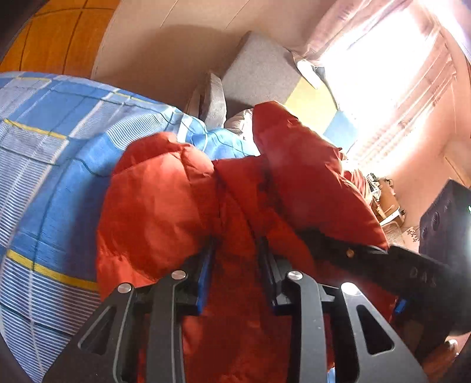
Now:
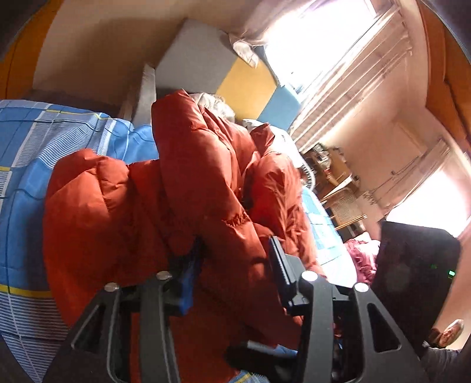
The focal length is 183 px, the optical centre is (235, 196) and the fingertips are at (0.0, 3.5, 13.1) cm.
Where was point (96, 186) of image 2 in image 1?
[182, 170]
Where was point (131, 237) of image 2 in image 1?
[218, 230]
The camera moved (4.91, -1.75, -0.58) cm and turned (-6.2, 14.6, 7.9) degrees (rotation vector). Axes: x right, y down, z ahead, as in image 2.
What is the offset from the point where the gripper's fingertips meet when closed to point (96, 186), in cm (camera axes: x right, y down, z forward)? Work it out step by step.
In image 1: (182, 170)
Lens distortion: too large to triangulate
Depth by eye ≈ 13.5 cm
Right of the camera ≈ -13.0 cm
Down from the camera ≈ -0.9 cm
Offset = (right, down, depth) - fingertips = (-13.0, -0.9, 13.5) - (0.0, 3.5, 13.1) = (-13.0, -4.4, 0.4) cm
Between the fingers? no
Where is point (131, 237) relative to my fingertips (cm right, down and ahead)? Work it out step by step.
In image 1: (218, 230)
Lens distortion: too large to triangulate
Depth by eye ≈ 14.0 cm
Right of the camera ≈ -9.2 cm
Down from the camera ≈ 3.6 cm
Offset = (right, down, depth) - fingertips = (-9.2, 3.6, 14.0) - (0.0, 3.5, 13.1) = (-9.2, 0.1, 0.9) cm
Between the fingers? no
